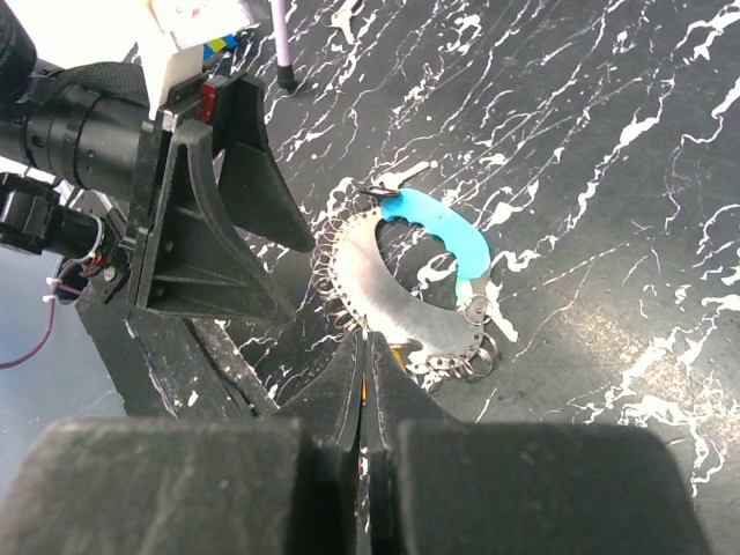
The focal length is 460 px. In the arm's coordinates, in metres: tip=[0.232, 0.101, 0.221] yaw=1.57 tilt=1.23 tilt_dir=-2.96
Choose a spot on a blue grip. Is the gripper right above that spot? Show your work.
Blue grip: at (414, 205)
Going straight down, the gripper lands at: (499, 393)
Offset right in the image ≈ -0.056 m
Offset up in the image ≈ 0.159 m
Image right, in the arm's axes = (cos(yaw), sin(yaw)) = (cos(1.57), sin(1.57)) = (0.001, 1.000)
Image up, in the arm's axes = (-sin(yaw), cos(yaw)) = (-1.000, 0.001)
Move = offset right × image right + offset up × image up = -0.056 × (0.001, 1.000) + 0.159 × (-1.000, 0.001) = (-0.159, -0.056) m
New position = tip + move = (0.232, 0.101) + (-0.159, -0.056) = (0.073, 0.045) m
Distance to move = √((-0.159)² + (-0.056)²) = 0.169 m
Lined up (within 0.02 m)? 0.169 ≥ 0.02, so no
